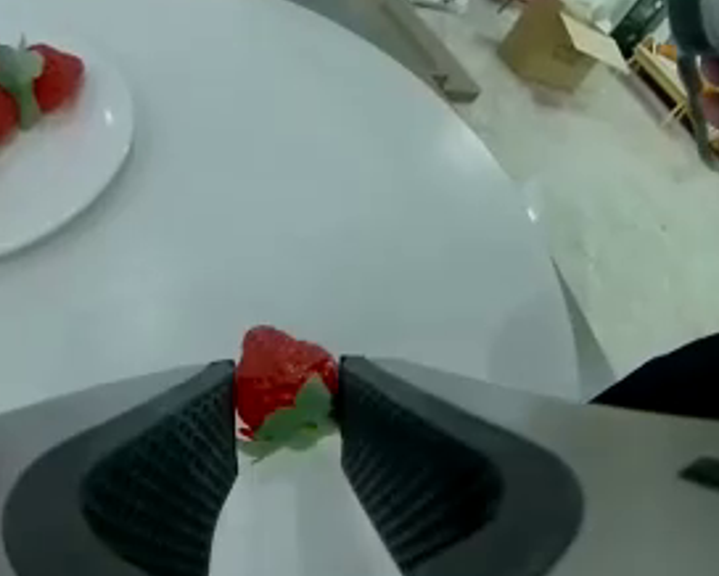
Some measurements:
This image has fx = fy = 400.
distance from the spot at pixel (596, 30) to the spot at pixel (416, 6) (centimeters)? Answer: 162.0 cm
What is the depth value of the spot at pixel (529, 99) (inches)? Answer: 107.9 in
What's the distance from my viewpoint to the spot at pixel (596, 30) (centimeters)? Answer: 282.2 cm
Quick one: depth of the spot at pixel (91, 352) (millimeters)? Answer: 130 mm
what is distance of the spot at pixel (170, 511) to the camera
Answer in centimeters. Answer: 8.2 cm
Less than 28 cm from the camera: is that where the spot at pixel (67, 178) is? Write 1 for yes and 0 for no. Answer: 1
